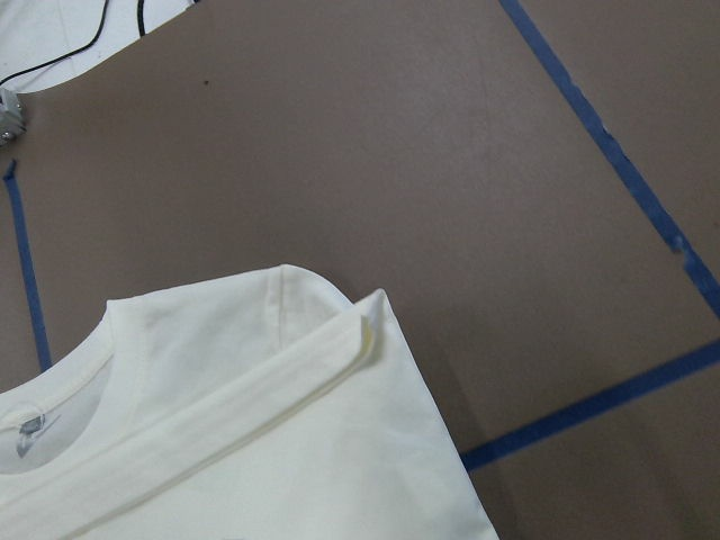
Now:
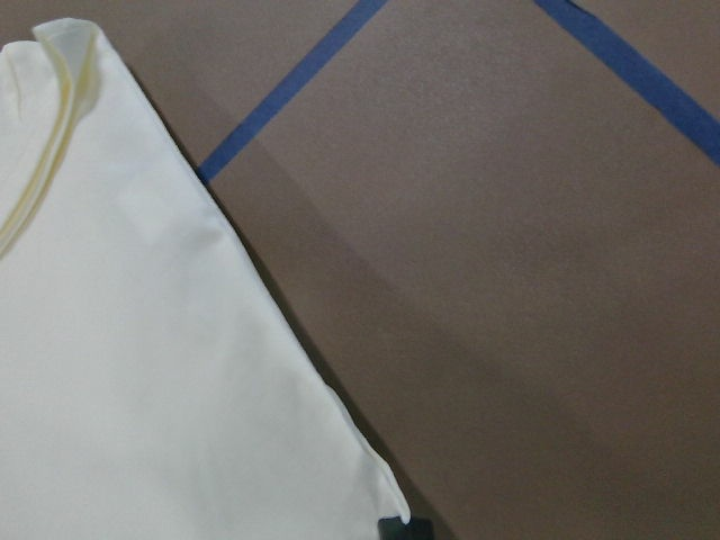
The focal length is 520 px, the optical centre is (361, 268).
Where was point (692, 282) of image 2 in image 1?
out of view
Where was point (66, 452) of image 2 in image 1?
out of view
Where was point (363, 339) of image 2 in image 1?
out of view
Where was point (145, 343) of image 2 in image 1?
out of view
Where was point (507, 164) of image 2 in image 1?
out of view
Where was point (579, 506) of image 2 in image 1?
out of view
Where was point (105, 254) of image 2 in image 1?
[370, 513]
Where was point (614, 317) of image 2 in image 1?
out of view
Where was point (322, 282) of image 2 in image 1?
out of view
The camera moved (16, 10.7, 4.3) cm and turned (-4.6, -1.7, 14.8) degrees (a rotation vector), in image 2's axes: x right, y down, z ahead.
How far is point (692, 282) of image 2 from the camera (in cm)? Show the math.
Same point in image 1: out of view, so can't triangulate
Estimated depth: about 16.7 cm
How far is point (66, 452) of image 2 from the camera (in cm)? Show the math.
Same point in image 1: out of view, so can't triangulate
Estimated depth: about 24.6 cm
